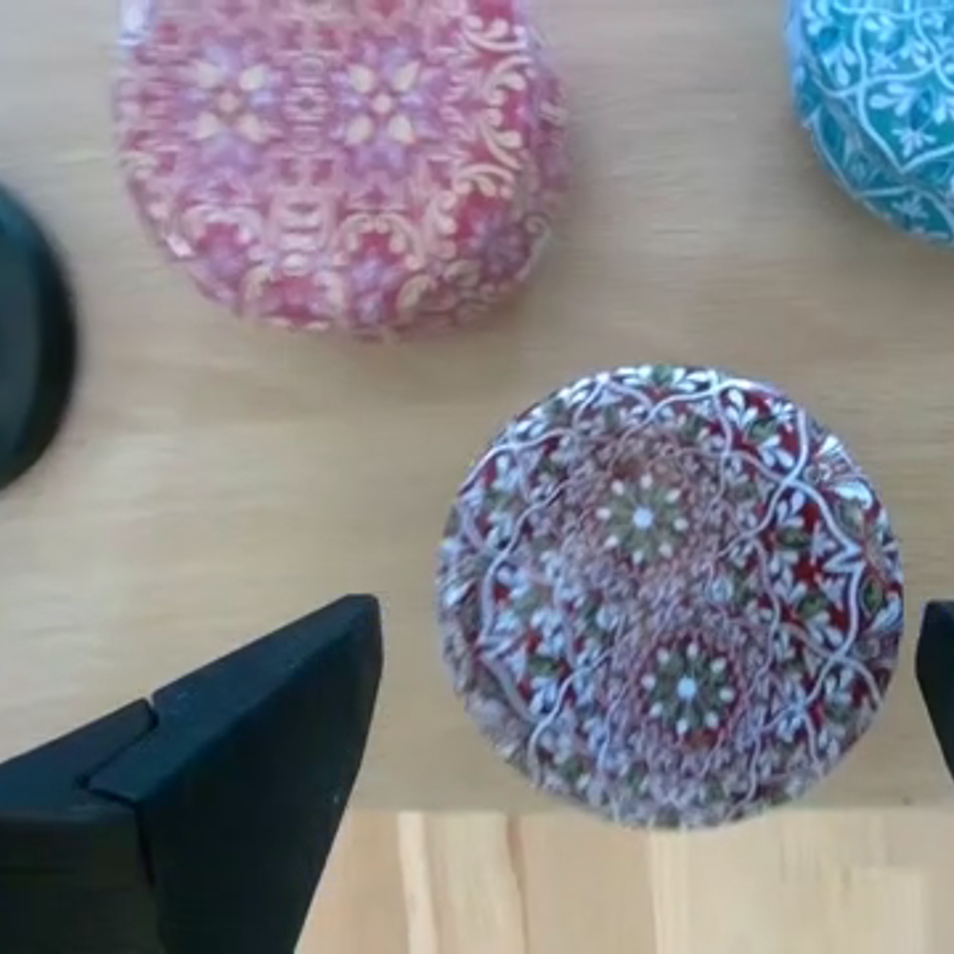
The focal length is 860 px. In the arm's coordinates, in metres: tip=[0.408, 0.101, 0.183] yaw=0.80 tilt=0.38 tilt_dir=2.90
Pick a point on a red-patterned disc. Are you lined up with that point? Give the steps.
Red-patterned disc: at (669, 581)
Spot straight below the gripper: (649, 629)
Gap right in the picture ≈ 0.002 m
Gap up in the picture ≈ 0.006 m
Picture right, in the arm's axes = (cos(yaw), sin(yaw)) = (cos(0.80), sin(0.80)) = (0.697, 0.717)
Picture up, in the arm's axes = (-sin(yaw), cos(yaw)) = (-0.717, 0.697)
Move = gap right * picture right + gap up * picture up = 0.002 * (0.697, 0.717) + 0.006 * (-0.717, 0.697) = (-0.003, 0.006) m
New position = tip + move = (0.408, 0.101) + (-0.003, 0.006) = (0.405, 0.107) m
Distance to move = sqrt((-0.003)^2 + 0.006^2) = 0.007 m
Lined up (within 0.02 m)? 0.007 < 0.02, so yes
